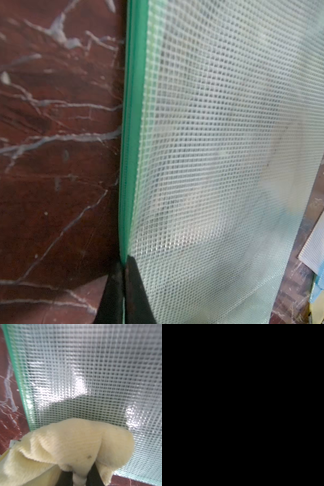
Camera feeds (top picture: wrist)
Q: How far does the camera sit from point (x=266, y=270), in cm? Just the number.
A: 21.2
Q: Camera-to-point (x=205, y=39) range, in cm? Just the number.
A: 8.5
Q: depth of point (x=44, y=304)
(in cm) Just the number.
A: 7.4
